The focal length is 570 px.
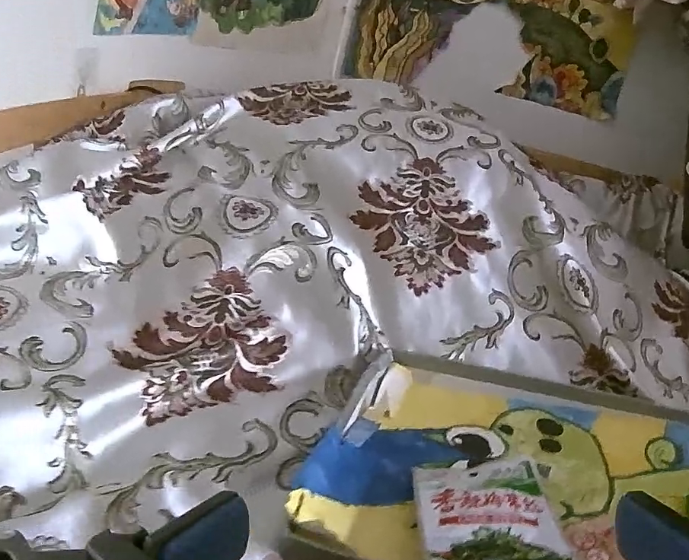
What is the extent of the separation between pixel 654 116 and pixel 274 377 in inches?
35.57

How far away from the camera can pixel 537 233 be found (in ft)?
1.997

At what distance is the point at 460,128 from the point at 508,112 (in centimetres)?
32.0

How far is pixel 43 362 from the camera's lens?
1.304ft

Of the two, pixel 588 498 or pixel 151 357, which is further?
pixel 151 357

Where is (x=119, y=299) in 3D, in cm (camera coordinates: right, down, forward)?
(-21.8, 1.3, 52.3)

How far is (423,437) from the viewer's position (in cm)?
44.8

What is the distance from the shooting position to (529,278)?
0.589 meters

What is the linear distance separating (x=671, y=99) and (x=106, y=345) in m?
1.041

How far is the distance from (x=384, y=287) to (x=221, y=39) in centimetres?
72.3

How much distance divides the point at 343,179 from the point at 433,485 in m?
0.378

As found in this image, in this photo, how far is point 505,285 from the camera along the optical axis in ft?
1.910

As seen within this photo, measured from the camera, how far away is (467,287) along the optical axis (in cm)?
57.4

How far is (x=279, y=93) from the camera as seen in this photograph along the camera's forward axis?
0.802 m

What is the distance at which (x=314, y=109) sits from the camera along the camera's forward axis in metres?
0.760

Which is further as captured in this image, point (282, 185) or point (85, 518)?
point (282, 185)

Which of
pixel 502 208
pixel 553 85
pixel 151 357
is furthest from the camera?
pixel 553 85

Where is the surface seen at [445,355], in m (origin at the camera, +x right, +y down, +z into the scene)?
(0.094, 0.071, 0.524)

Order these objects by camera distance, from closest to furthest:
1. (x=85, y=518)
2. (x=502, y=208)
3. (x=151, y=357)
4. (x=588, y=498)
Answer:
(x=85, y=518) < (x=588, y=498) < (x=151, y=357) < (x=502, y=208)

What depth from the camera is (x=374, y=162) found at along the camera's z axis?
0.667 metres

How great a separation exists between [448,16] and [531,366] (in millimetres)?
722

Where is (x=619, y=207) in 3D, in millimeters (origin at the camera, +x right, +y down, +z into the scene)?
(450, -133, 868)
